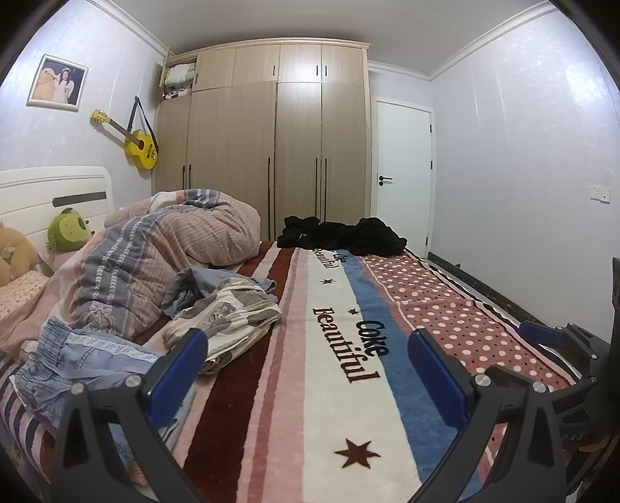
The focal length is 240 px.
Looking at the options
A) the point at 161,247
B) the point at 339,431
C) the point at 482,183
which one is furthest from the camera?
the point at 482,183

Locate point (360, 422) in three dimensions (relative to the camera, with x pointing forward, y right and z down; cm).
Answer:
(27.0, 7.2, 22.7)

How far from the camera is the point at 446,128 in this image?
2133 mm

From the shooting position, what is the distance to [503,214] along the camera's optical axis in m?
1.490

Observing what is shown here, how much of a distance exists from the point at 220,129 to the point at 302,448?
2.311m

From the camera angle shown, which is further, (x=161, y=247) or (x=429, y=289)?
(x=429, y=289)

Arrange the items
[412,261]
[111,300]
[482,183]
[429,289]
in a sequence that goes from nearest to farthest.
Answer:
1. [111,300]
2. [429,289]
3. [412,261]
4. [482,183]

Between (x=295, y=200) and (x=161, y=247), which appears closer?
(x=161, y=247)

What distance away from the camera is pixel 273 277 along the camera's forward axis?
844 mm

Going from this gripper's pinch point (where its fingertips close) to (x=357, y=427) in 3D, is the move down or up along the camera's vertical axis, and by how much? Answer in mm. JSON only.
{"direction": "down", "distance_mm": 195}

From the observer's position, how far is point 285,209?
2102mm

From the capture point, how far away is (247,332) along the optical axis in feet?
1.431

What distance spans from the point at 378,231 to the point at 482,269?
1516 millimetres

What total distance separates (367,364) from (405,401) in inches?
4.42

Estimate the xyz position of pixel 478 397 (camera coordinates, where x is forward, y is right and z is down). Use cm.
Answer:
(5.6, 5.9, 4.8)

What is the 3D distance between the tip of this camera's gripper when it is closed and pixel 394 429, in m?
0.260

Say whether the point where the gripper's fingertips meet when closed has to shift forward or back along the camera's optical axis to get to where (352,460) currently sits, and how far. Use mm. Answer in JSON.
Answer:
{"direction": "forward", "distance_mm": 79}

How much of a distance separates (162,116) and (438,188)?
326.5 cm

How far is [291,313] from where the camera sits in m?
0.592

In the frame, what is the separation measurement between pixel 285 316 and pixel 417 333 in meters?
0.498

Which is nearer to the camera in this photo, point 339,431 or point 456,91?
point 339,431

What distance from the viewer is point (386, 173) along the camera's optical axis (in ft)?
8.441

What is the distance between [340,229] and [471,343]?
0.892 m

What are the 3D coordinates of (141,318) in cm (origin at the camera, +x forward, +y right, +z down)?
(45.0, -39.7, 13.8)

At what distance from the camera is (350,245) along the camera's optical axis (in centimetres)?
117.2

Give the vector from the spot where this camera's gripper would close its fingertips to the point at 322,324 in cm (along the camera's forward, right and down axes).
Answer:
(41.0, 3.2, 11.5)

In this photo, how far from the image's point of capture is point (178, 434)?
0.731ft
